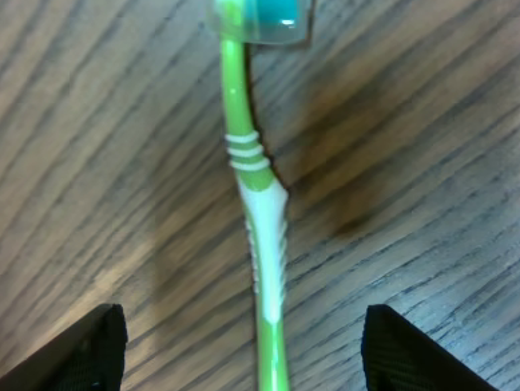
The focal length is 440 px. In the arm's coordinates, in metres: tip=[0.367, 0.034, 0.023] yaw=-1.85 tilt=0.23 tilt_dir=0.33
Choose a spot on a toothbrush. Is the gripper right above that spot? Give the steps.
Toothbrush: pixel (254, 200)
Where the gripper would land: (250, 269)
Gap right in the image: about 0.000 m
Gap up in the image: about 0.021 m
Image right, in the arm's axes = (cos(yaw), sin(yaw)) = (cos(-1.85), sin(-1.85)) = (-0.276, -0.961)
Image up, in the arm's axes = (-sin(yaw), cos(yaw)) = (0.961, -0.276)
Move = gap right * image right + gap up * image up = 0.000 * (-0.276, -0.961) + 0.021 * (0.961, -0.276) = (0.020, -0.006) m
Goal = tip + move = (0.367, 0.034) + (0.020, -0.006) = (0.387, 0.028) m
Distance to move = sqrt(0.020^2 + (-0.006)^2) = 0.021 m
Lined up (within 0.02 m)? 0.021 >= 0.02, so no
